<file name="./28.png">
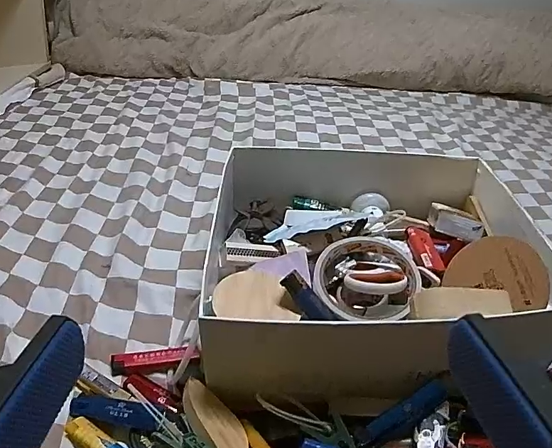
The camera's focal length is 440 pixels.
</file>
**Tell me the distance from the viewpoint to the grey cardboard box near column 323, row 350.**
29.2 centimetres

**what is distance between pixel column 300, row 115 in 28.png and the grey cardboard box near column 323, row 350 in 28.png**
64.2 centimetres

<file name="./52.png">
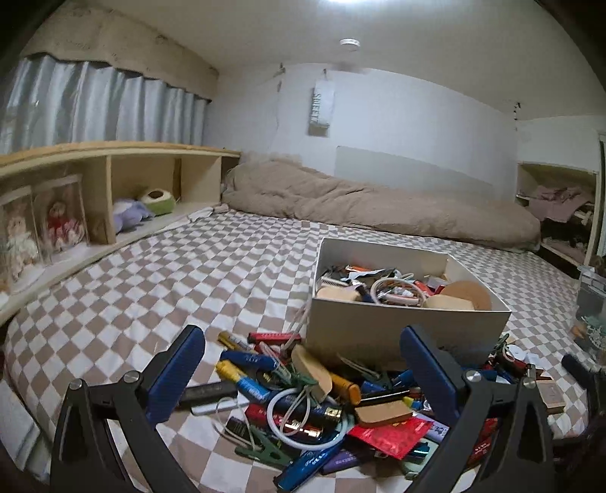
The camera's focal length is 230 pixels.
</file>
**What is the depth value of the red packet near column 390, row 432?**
16.6 centimetres

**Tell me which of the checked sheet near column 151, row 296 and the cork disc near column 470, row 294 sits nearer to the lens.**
the cork disc

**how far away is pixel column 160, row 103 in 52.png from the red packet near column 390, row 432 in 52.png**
140.5 centimetres

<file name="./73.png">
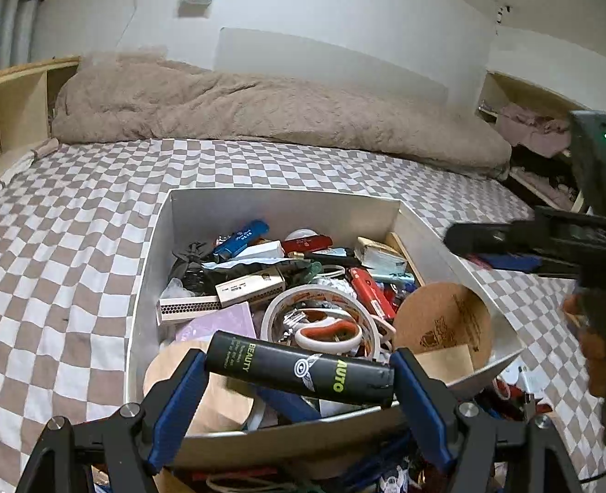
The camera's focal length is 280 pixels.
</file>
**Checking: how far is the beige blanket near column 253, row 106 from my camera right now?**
85.3 centimetres

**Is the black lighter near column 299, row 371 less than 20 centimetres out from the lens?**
yes

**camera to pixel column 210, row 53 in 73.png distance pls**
90.8 centimetres

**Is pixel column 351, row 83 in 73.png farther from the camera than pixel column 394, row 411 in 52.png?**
yes

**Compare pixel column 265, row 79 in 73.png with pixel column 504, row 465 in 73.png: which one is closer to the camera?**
pixel column 504, row 465 in 73.png

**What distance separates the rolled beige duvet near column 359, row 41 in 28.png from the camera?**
103.7 centimetres

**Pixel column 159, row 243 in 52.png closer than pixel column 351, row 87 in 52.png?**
yes

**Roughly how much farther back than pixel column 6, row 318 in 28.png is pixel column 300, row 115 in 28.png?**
48.8 centimetres

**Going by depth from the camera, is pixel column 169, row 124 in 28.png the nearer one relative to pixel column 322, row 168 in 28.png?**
no

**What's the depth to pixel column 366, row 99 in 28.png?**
100.2 centimetres

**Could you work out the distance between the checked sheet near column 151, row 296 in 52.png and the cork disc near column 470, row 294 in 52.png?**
55.3 centimetres

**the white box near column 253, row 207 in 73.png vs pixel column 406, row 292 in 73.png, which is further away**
the white box near column 253, row 207 in 73.png

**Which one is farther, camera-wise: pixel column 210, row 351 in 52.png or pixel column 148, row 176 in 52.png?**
pixel column 148, row 176 in 52.png

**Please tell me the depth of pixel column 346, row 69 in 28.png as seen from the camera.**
103.6 centimetres

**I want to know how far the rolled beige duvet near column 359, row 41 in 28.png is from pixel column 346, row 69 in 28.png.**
9.0 centimetres

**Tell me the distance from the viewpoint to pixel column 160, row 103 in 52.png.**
81.9 centimetres

